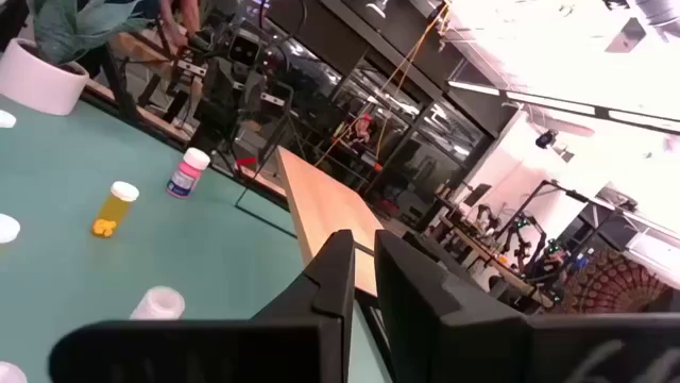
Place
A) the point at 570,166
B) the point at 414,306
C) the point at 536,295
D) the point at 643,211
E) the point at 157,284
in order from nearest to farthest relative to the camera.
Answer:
the point at 414,306 < the point at 157,284 < the point at 536,295 < the point at 643,211 < the point at 570,166

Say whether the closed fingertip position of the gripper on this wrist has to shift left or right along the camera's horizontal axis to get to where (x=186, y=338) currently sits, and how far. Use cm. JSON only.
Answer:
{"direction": "left", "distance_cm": 2.5}

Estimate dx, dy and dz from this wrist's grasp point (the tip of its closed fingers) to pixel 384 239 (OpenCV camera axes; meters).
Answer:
(0.002, -0.005, -0.013)

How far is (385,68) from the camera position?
154.63 inches

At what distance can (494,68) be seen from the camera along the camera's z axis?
12.793ft

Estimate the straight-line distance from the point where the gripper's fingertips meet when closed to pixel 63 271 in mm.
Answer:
334

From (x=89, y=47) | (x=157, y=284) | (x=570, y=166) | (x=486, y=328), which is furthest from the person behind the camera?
(x=570, y=166)

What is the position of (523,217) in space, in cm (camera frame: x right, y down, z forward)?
(193.4, 28.7, 358.7)

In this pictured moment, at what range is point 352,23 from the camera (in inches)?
148.58

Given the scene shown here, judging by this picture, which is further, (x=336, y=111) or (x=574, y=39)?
(x=336, y=111)

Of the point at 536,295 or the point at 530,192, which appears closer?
the point at 536,295

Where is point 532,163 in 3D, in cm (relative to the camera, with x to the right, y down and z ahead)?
(223.3, -30.4, 393.7)

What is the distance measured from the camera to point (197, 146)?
716 millimetres

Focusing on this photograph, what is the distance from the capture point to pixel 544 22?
2.896 meters

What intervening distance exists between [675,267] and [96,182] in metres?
4.276

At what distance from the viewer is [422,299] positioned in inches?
2.61

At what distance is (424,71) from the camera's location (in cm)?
398.8

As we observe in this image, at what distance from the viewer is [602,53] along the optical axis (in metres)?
2.738

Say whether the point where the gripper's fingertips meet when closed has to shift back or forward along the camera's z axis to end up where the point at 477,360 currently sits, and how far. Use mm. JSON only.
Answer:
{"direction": "back", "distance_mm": 62}

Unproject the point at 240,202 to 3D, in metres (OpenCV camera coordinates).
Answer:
(-0.190, 0.025, 0.684)

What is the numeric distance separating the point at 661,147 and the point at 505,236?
166.2 centimetres

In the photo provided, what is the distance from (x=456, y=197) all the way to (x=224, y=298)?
4342mm

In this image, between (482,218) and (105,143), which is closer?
(105,143)

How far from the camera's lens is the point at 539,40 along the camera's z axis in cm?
309.7

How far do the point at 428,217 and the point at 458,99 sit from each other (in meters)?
1.475

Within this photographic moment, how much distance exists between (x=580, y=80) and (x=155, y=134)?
3670 millimetres

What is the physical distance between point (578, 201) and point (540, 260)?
959 millimetres
